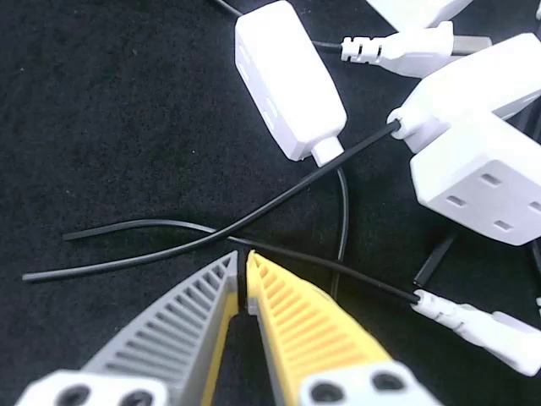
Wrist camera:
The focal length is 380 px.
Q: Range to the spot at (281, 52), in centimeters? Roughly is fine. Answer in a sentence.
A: In this image, the depth of the spot at (281, 52) is roughly 13 cm.
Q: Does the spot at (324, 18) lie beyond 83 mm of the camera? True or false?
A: true
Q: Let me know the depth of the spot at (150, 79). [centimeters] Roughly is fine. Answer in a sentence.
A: The spot at (150, 79) is at a depth of 15 cm.
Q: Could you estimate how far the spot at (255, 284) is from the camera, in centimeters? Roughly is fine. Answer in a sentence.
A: Measured from the camera, the spot at (255, 284) is 11 cm away.
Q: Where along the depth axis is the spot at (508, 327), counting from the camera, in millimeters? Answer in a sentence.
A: The depth of the spot at (508, 327) is 122 mm.
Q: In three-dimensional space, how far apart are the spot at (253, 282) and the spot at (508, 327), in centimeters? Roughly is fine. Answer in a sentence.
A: The actual distance between the spot at (253, 282) and the spot at (508, 327) is close to 8 cm.
